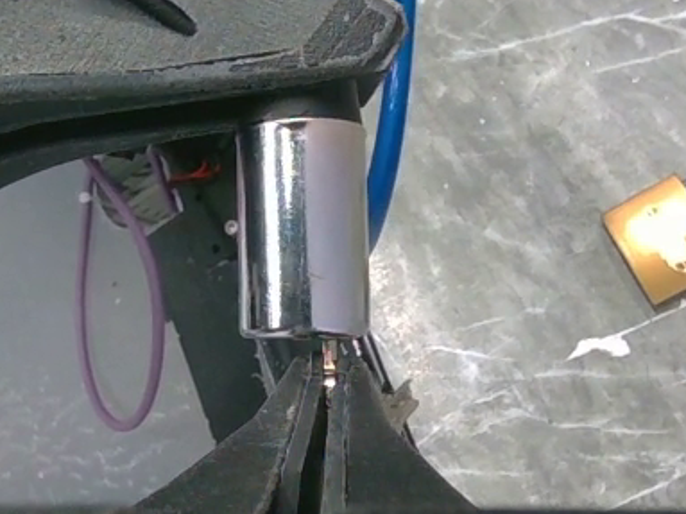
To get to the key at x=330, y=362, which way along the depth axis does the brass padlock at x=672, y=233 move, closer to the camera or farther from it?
closer
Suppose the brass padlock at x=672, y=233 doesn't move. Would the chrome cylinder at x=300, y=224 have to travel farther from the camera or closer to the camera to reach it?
farther
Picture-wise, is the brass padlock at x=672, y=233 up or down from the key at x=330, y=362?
up
